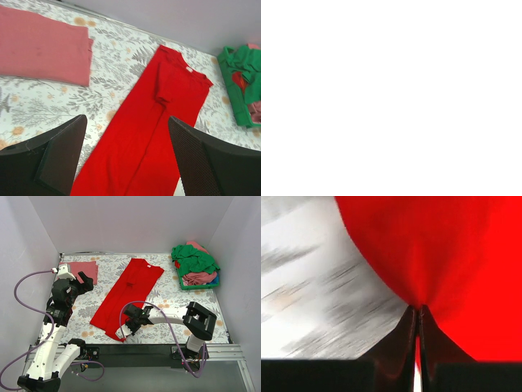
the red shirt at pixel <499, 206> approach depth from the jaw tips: 3.5 cm
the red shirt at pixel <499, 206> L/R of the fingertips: right
